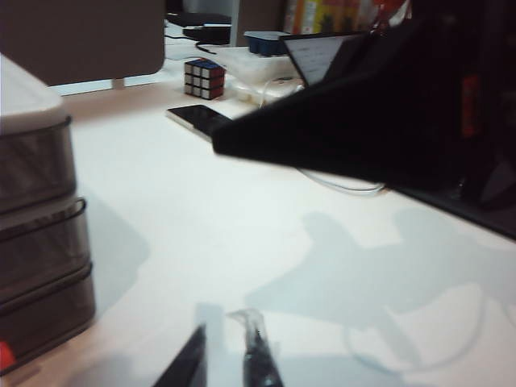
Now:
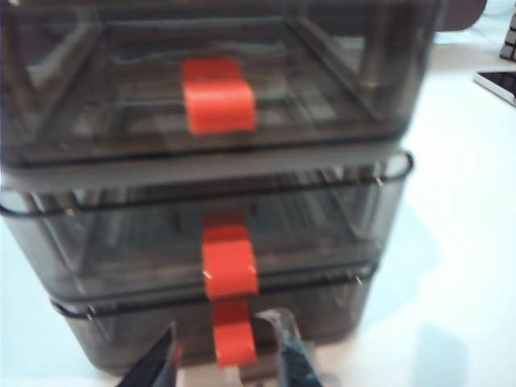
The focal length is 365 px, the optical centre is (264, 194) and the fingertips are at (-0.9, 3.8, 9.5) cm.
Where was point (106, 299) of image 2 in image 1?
out of view
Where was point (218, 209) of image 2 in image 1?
out of view
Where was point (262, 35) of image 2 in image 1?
out of view
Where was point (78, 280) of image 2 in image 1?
out of view
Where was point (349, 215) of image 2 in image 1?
[63, 243]
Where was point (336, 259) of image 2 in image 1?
[58, 274]
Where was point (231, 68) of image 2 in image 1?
out of view
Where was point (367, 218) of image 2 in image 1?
[72, 243]
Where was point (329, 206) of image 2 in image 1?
[49, 240]
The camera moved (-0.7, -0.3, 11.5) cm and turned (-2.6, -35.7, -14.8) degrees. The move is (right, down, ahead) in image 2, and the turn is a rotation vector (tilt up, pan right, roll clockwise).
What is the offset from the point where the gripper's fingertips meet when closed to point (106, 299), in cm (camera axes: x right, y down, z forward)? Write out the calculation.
Same point in image 1: out of view, so can't triangulate
Estimated depth ~ 13.8 cm
Right of the camera = (x - centre x) * depth / focal length = (106 - 264) * 13.8 / 365 = -6.0 cm
Down from the camera = (y - centre y) * depth / focal length = (299 - 194) * 13.8 / 365 = 4.0 cm
Offset = (right, down, depth) - fingertips = (-6.0, 4.0, 13.8) - (-0.9, 3.8, 9.5) = (-5.1, 0.2, 4.3) cm
Would the fingertips close on that exact spot? no
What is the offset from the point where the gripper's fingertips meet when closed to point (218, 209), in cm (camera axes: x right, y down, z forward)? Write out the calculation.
Same point in image 1: out of view, so can't triangulate
Estimated depth ~ 12.9 cm
Right of the camera = (x - centre x) * depth / focal length = (218 - 264) * 12.9 / 365 = -1.6 cm
Down from the camera = (y - centre y) * depth / focal length = (209 - 194) * 12.9 / 365 = 0.5 cm
Offset = (right, down, depth) - fingertips = (-1.6, 0.5, 12.9) - (-0.9, 3.8, 9.5) = (-0.7, -3.3, 3.4) cm
Would the fingertips close on that exact spot? no
